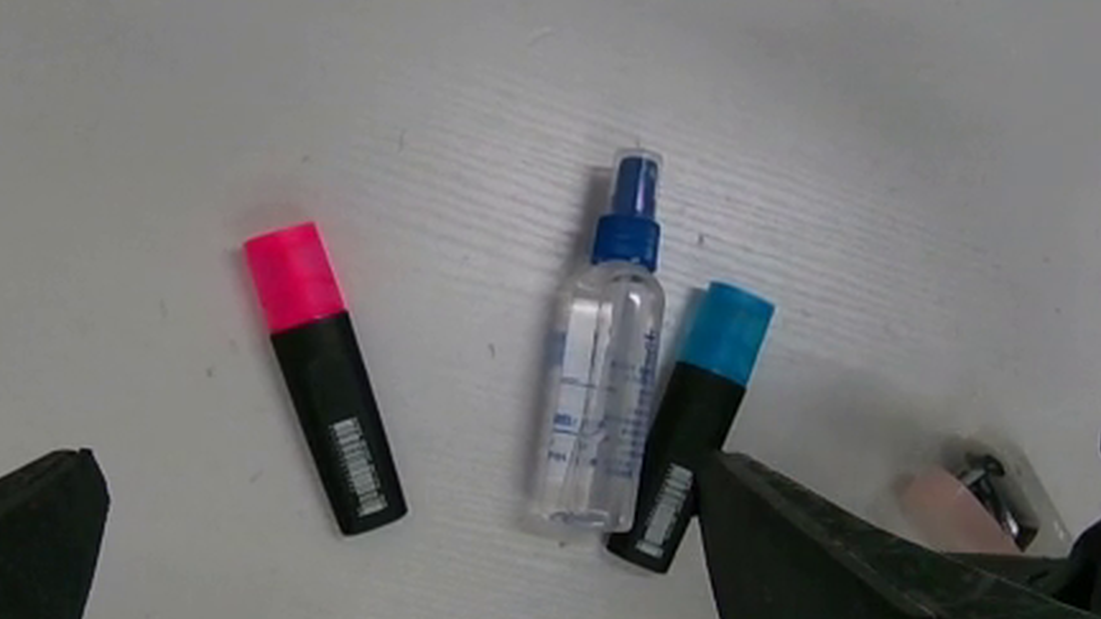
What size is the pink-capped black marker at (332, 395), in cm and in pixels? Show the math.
Physical size ~ 10.3 cm
Endpoints: (278, 232), (376, 527)
Apparent size = sqrt((376 - 278)**2 + (527 - 232)**2) = 311 px
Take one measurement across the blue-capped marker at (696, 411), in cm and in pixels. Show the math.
Physical size ~ 10.3 cm
Endpoints: (638, 563), (742, 292)
Apparent size = sqrt((742 - 638)**2 + (563 - 292)**2) = 290 px
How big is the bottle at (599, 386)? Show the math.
Physical size ~ 13.1 cm
Endpoints: (582, 531), (628, 152)
Apparent size = sqrt((628 - 582)**2 + (531 - 152)**2) = 382 px
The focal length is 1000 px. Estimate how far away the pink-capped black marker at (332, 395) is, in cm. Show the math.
Depth = focal length * physical size / apparent size = 1000 * 10.3 / 311 = 33.1 cm
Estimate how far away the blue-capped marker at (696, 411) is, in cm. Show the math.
Depth = focal length * physical size / apparent size = 1000 * 10.3 / 290 = 35.5 cm
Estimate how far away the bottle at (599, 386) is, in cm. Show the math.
Depth = focal length * physical size / apparent size = 1000 * 13.1 / 382 = 34.3 cm
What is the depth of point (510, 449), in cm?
35.4
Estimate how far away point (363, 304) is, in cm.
34.7
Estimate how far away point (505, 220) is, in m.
0.357
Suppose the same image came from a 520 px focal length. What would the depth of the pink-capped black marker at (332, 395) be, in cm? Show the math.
Depth = focal length * physical size / apparent size = 520 * 10.3 / 311 = 17.2 cm
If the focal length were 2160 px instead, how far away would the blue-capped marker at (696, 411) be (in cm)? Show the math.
Depth = focal length * physical size / apparent size = 2160 * 10.3 / 290 = 76.7 cm
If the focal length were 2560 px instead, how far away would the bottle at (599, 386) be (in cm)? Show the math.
Depth = focal length * physical size / apparent size = 2560 * 13.1 / 382 = 87.8 cm
